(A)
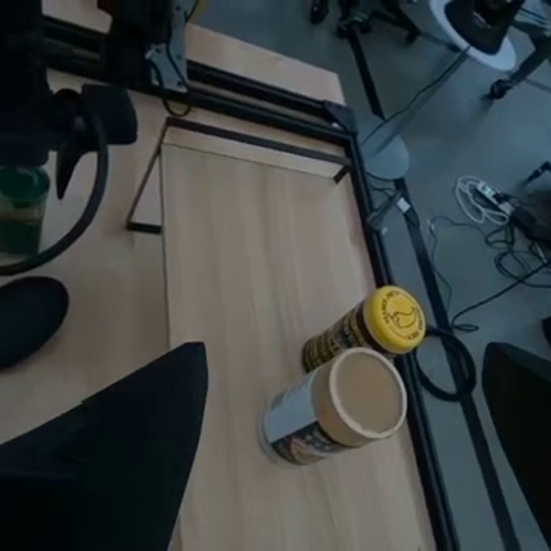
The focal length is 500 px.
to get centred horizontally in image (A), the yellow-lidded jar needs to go left.
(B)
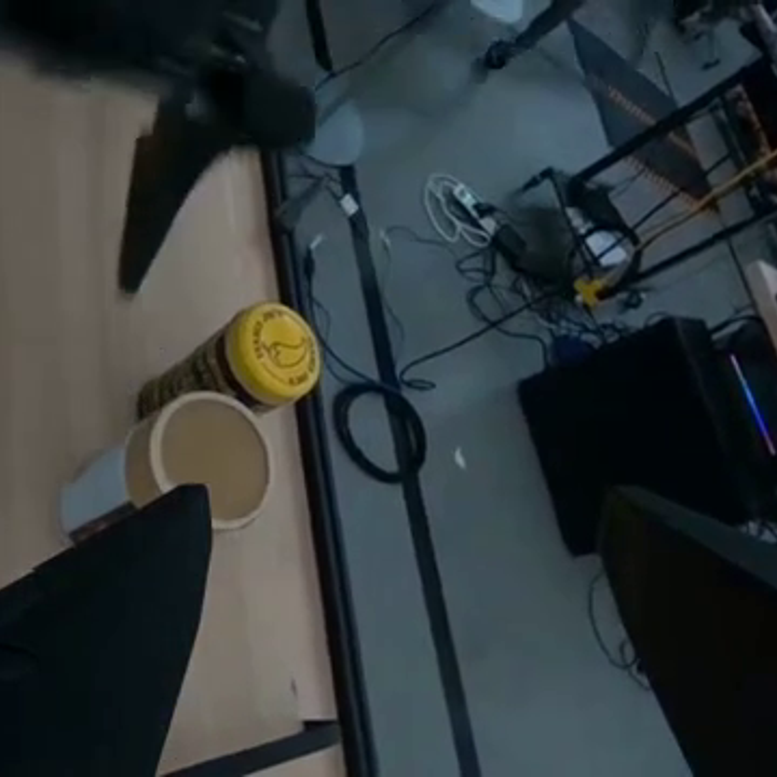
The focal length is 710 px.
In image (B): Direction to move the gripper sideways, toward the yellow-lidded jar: left.
